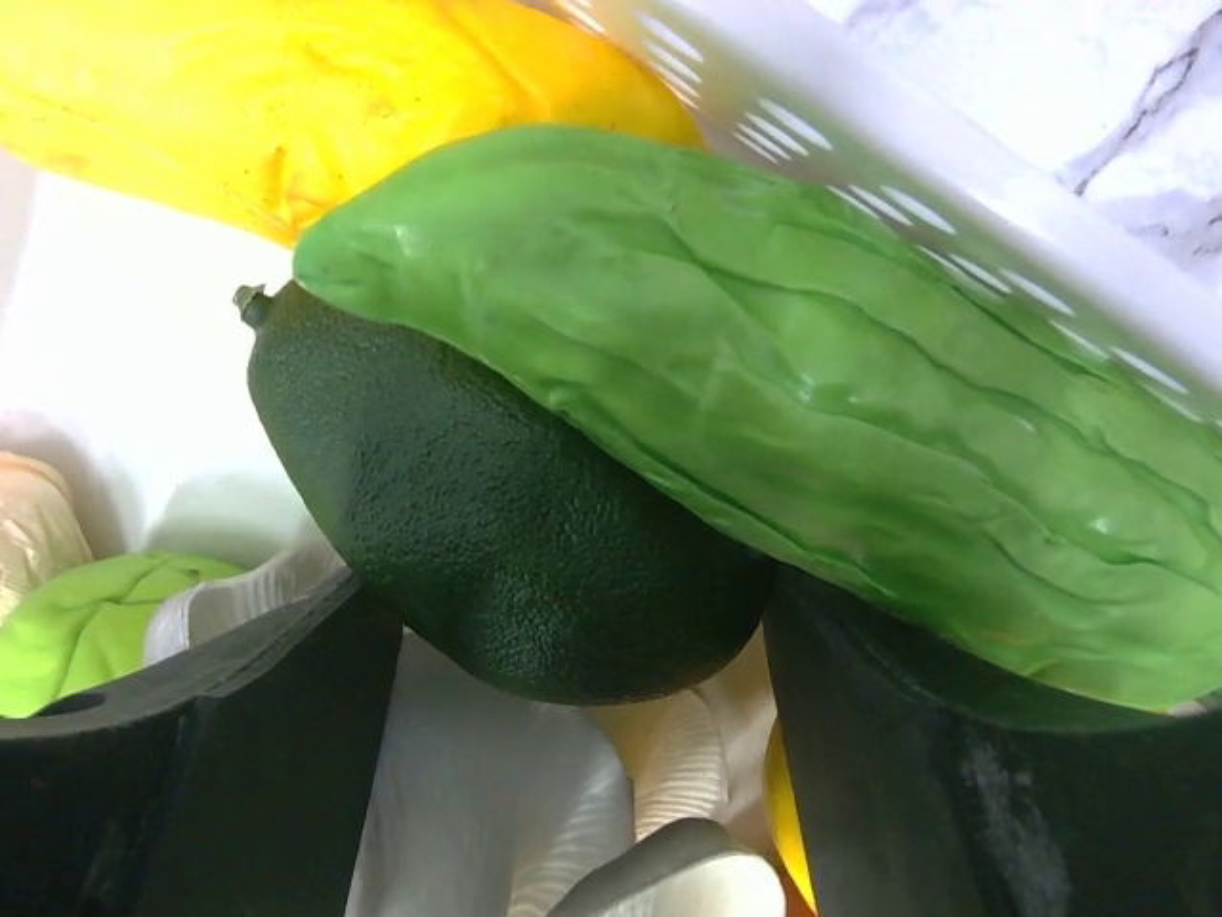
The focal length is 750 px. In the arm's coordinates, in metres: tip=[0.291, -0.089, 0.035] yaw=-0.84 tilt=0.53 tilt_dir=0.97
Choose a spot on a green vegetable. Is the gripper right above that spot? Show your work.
Green vegetable: at (520, 549)
Spot straight below the gripper: (585, 561)
Offset right in the picture ≈ -0.001 m
Offset up in the picture ≈ 0.025 m
Picture right, in the arm's axes = (cos(yaw), sin(yaw)) = (cos(-0.84), sin(-0.84)) = (0.667, -0.745)
Picture up, in the arm's axes = (-sin(yaw), cos(yaw)) = (0.745, 0.667)
Move = offset right × picture right + offset up × picture up = -0.001 × (0.667, -0.745) + 0.025 × (0.745, 0.667) = (0.018, 0.017) m
Goal = tip + move = (0.291, -0.089) + (0.018, 0.017) = (0.309, -0.072) m
Length of the move = √(0.018² + 0.017²) = 0.025 m
Lined up (within 0.02 m)? 0.025 ≥ 0.02, so no
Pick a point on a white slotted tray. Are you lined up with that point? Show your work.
White slotted tray: at (125, 344)
Spot straight below the gripper: (585, 561)
Offset right in the picture ≈ -0.103 m
Offset up in the picture ≈ 0.040 m
Picture right, in the arm's axes = (cos(yaw), sin(yaw)) = (cos(-0.84), sin(-0.84)) = (0.667, -0.745)
Picture up, in the arm's axes = (-sin(yaw), cos(yaw)) = (0.745, 0.667)
Move = offset right × picture right + offset up × picture up = -0.103 × (0.667, -0.745) + 0.040 × (0.745, 0.667) = (-0.039, 0.103) m
Goal = tip + move = (0.291, -0.089) + (-0.039, 0.103) = (0.252, 0.014) m
Length of the move = √((-0.039)² + 0.103²) = 0.110 m
Lined up (within 0.02 m)? 0.110 ≥ 0.02, so no
